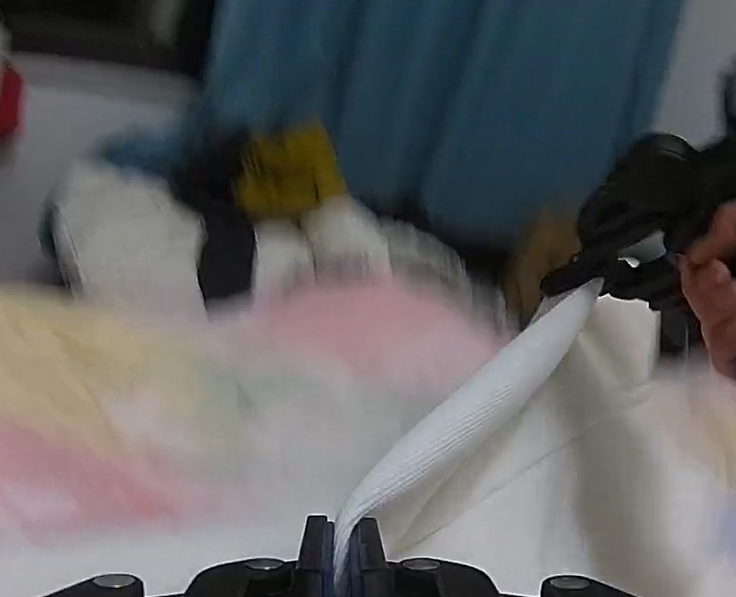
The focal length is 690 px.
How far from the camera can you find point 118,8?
5.643ft

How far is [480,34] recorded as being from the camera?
1809mm

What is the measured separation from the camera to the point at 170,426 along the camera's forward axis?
0.46m

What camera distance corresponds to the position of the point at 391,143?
185.4 centimetres

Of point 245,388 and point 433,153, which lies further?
point 433,153

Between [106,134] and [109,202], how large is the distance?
47.2 centimetres

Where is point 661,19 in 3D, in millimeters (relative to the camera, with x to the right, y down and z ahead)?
(986, -953, 2045)

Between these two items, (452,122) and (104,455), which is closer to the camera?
(104,455)

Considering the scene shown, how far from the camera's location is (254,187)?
4.497 ft

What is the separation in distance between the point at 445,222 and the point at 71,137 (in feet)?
3.46

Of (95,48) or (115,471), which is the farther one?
(95,48)

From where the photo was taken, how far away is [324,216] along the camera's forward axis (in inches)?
52.06

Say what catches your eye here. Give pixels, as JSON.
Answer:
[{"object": "white garment", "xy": [480, 382]}]

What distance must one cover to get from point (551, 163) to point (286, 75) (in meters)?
0.87

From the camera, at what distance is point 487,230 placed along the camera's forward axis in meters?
2.04

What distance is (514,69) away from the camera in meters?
1.91

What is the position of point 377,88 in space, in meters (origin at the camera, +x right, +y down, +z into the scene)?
(0.028, -0.562, 1.787)

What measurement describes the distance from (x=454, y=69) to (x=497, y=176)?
1.123 ft
